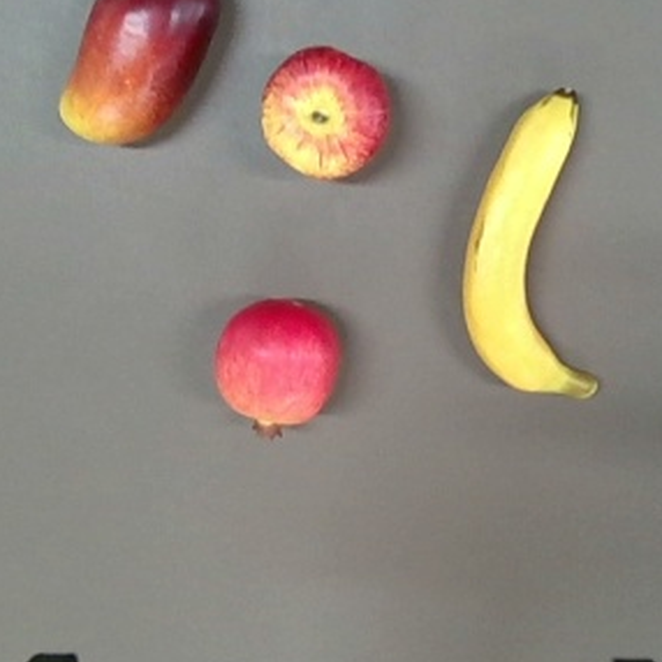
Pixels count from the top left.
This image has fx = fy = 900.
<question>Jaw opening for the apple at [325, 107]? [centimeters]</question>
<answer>7.2 cm.</answer>
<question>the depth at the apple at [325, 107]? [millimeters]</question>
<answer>498 mm.</answer>
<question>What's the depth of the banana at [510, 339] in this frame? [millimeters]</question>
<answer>554 mm.</answer>
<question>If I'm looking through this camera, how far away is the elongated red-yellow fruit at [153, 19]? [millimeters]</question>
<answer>498 mm.</answer>
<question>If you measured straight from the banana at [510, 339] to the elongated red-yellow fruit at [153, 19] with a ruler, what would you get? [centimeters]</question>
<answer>27.6 cm.</answer>
